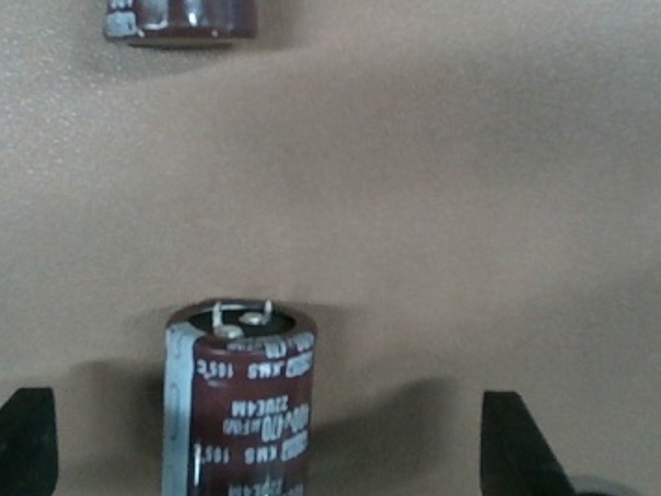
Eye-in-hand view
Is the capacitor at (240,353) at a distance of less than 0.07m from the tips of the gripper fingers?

yep

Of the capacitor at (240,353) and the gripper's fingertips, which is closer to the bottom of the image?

the gripper's fingertips

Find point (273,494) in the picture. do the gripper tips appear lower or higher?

higher

